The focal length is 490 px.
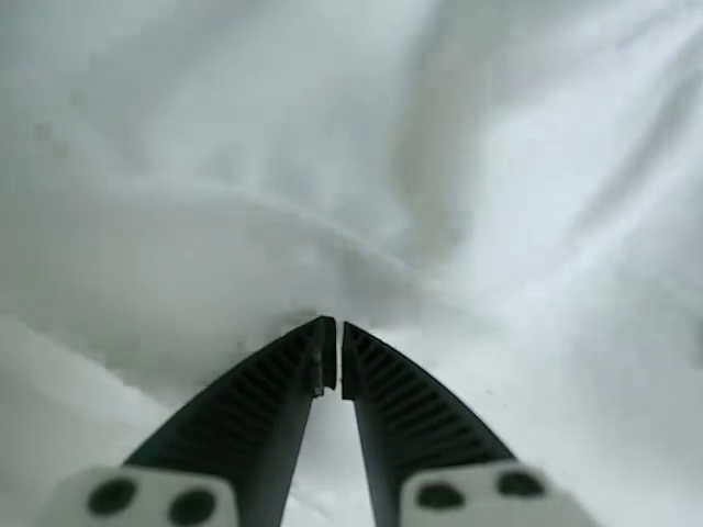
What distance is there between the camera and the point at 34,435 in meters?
0.150

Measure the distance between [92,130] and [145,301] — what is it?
0.043m

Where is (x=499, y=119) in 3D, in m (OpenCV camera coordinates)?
(0.029, -0.031, 0.105)

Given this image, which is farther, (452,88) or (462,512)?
(452,88)

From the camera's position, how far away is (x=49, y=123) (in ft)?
0.358

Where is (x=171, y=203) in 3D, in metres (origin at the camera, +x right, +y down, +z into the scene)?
(-0.044, -0.014, 0.116)

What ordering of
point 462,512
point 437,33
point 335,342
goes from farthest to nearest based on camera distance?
point 335,342 → point 437,33 → point 462,512

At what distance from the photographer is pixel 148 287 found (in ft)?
0.414

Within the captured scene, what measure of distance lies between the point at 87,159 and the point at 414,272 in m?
0.080

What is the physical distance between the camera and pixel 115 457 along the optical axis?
152 millimetres

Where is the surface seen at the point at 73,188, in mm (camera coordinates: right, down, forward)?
(-67, -18, 115)

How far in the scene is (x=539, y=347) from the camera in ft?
0.424

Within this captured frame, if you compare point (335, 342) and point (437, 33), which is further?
point (335, 342)

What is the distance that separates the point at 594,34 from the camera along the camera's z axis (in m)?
0.097

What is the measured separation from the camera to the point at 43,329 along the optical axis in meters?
0.133

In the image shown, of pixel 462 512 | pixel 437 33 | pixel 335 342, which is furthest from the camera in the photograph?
pixel 335 342

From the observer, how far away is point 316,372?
4.63 inches

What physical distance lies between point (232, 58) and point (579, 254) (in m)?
0.089

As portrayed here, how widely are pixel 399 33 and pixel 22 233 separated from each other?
10.0 centimetres

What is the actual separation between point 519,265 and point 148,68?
93 mm

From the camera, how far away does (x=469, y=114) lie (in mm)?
104

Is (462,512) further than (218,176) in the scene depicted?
No

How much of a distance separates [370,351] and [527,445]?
0.204 ft
